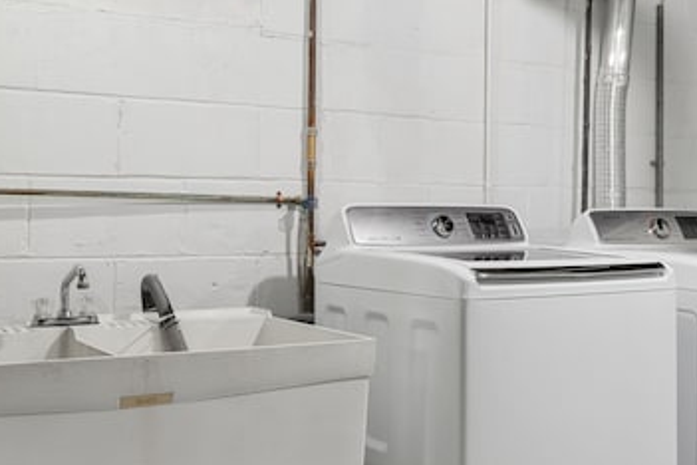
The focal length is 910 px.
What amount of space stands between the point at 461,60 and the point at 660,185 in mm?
1061

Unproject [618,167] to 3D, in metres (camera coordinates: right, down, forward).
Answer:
(0.94, -0.23, 3.13)

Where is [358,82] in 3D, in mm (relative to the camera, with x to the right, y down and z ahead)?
(32, -472, 2847)

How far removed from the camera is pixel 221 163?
2.63 metres

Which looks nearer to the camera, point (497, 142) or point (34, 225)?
point (34, 225)

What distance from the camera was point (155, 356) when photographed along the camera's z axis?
1637mm

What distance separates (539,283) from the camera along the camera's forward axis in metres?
2.06

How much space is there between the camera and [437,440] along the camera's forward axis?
6.81 ft

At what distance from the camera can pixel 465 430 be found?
2.00 m

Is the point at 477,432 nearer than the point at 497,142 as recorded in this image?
Yes

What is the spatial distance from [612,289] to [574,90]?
1362 mm

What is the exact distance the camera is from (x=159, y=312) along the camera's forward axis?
6.81ft

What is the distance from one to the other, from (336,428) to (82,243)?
0.97 m

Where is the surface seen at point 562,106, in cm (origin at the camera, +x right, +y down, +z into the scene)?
(79, -46, 330)

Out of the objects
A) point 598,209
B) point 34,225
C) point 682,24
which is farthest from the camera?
point 682,24

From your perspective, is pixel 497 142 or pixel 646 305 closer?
pixel 646 305

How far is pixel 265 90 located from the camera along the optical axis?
2.68m

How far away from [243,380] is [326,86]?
1293 mm

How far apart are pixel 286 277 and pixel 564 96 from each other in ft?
4.27

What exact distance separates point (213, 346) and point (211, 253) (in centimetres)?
43

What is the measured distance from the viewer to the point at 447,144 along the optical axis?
3.03m

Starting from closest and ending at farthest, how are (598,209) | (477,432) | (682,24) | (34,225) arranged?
1. (477,432)
2. (34,225)
3. (598,209)
4. (682,24)

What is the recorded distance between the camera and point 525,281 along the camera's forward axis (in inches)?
80.8
